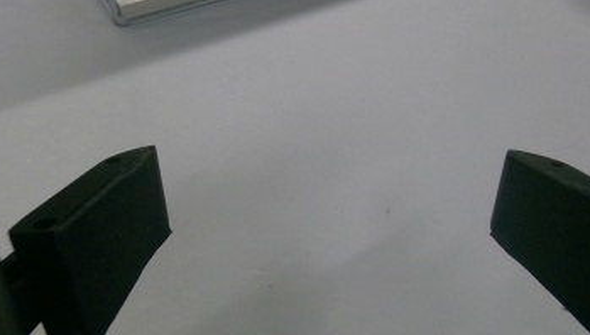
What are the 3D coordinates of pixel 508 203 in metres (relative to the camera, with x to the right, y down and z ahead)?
(0.054, 0.009, 0.090)

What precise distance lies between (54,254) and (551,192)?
98mm

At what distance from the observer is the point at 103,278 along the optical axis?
0.240 ft

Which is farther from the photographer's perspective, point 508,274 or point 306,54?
point 306,54

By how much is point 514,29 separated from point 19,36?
333 millimetres

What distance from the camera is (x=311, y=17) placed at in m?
0.258

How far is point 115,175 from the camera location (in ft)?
0.265

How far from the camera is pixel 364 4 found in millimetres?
273

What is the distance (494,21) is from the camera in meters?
0.265

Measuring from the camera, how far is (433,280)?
14.2cm

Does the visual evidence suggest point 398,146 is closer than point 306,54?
Yes

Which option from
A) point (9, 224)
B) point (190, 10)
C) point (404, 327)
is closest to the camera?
point (404, 327)

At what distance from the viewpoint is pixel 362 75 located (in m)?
0.221

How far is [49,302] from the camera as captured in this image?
6.6 cm

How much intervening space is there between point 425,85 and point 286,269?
0.463 feet

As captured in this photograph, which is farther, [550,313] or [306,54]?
[306,54]

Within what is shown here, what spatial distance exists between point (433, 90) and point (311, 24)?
96 millimetres

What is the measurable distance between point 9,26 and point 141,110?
0.424 ft

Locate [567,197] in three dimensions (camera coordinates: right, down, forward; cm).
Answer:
(5.6, 0.6, 7.4)

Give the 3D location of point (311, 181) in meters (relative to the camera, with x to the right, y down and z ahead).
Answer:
(0.008, 0.007, 0.171)

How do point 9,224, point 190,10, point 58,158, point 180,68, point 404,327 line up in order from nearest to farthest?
point 404,327 → point 9,224 → point 58,158 → point 180,68 → point 190,10

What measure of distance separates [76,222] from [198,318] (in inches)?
3.11

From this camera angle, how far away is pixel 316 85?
0.213 metres
